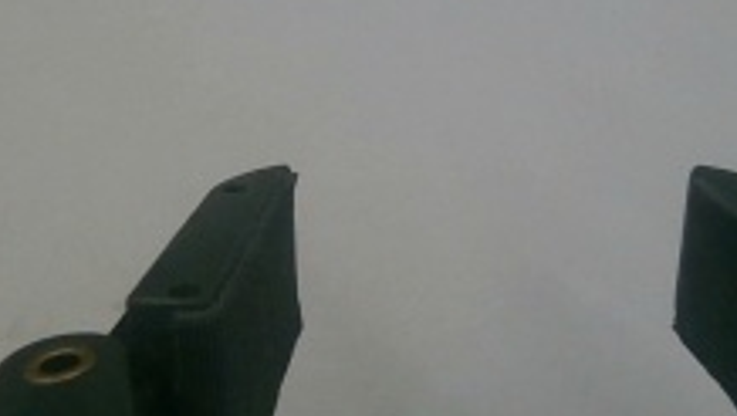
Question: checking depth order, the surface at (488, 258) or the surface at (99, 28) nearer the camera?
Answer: The surface at (488, 258)

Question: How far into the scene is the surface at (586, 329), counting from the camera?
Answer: 18 centimeters

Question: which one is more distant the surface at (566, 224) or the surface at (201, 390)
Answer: The surface at (566, 224)

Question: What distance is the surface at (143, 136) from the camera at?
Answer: 21 centimeters

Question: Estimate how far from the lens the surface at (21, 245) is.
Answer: 19 centimeters

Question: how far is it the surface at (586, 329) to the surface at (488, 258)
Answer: 3 centimeters

